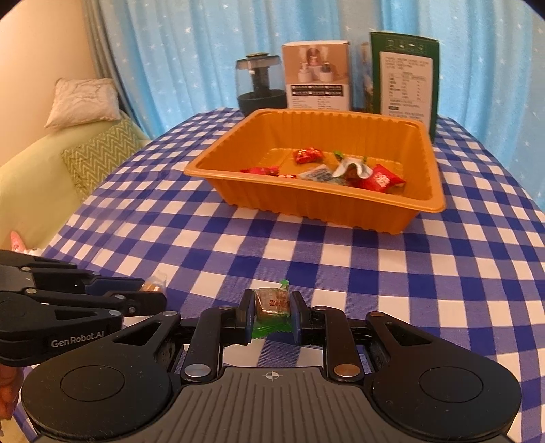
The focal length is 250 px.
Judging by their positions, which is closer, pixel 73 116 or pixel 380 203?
pixel 380 203

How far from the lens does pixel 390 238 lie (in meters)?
0.24

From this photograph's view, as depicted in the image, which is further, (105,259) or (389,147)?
(389,147)

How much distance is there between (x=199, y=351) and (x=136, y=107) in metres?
1.55

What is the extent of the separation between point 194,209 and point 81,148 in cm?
106.5

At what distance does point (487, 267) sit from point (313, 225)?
200 mm

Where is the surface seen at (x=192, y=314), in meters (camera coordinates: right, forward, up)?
(-0.070, 0.209, -0.069)

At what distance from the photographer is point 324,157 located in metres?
0.37

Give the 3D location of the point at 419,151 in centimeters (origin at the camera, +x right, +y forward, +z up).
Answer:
(18.0, 26.4, 10.4)

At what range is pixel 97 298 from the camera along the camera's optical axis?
0.395ft

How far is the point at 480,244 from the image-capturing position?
0.21m

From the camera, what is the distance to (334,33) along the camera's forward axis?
60.4 cm

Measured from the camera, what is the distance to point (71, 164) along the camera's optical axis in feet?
2.99

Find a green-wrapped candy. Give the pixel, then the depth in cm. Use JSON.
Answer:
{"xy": [271, 304], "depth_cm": 13.0}

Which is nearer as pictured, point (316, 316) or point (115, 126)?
point (316, 316)

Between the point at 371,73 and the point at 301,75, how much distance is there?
0.523 ft

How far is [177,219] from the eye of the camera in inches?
12.37

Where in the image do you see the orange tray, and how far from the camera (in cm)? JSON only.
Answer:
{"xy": [306, 201], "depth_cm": 25.3}

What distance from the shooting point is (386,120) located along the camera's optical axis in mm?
317
